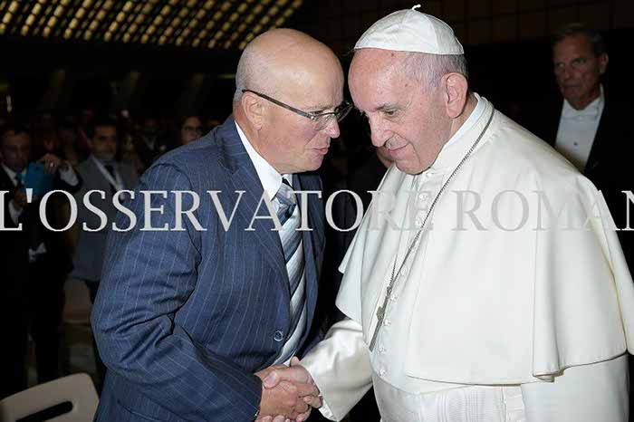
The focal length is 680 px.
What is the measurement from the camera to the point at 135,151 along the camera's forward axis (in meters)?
6.66

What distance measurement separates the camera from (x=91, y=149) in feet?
17.1

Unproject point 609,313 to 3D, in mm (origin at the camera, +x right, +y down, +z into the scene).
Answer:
(727, 256, 1685)

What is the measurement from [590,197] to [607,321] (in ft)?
1.02

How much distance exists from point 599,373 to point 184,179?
1164 mm

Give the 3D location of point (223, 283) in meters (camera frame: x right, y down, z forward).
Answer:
(-0.26, 0.20, 1.85)

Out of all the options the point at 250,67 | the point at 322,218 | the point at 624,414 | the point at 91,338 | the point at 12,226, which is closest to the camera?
the point at 624,414

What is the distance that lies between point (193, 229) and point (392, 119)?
0.61m

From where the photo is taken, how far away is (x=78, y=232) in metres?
7.21

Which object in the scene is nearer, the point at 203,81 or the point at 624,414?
the point at 624,414

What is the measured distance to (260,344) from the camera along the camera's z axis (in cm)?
198

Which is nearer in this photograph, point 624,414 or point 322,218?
point 624,414

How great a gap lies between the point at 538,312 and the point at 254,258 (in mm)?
771

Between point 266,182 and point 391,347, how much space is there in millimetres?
625

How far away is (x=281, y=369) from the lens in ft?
6.73

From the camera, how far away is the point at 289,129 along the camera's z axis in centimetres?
200

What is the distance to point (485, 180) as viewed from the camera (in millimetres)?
1862

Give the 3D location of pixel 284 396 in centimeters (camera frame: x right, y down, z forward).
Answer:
(-10, 55, 200)

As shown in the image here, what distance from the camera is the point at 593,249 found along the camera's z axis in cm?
171

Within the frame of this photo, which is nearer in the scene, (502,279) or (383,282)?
(502,279)

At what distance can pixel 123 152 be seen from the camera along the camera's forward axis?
19.4 feet

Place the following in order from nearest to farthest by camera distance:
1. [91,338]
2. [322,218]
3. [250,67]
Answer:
[250,67] < [322,218] < [91,338]

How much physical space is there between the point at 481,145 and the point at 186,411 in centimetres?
111
